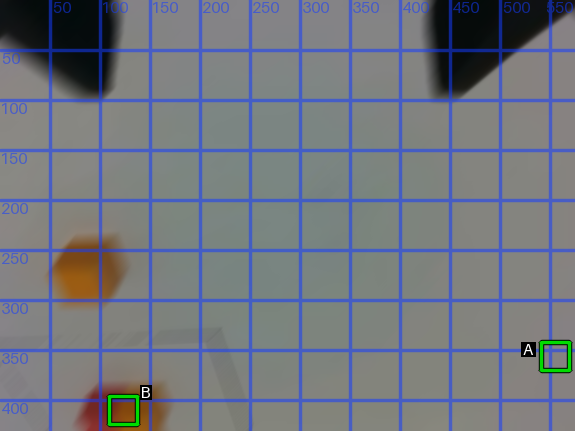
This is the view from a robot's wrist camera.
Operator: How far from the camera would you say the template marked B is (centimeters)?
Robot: 59.2 centimeters
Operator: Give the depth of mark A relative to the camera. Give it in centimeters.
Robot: 52.7 centimeters
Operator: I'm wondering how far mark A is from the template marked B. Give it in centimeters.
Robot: 44.4 centimeters
